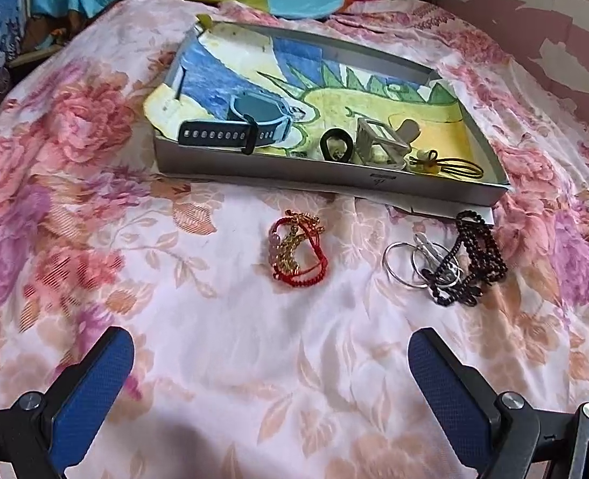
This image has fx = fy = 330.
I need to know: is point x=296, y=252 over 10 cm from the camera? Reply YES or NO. YES
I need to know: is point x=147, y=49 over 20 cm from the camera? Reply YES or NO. YES
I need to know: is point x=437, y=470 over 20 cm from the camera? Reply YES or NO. NO
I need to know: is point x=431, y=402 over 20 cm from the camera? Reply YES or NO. NO
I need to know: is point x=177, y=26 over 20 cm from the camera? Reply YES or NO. YES
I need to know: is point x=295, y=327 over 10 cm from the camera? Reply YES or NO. YES
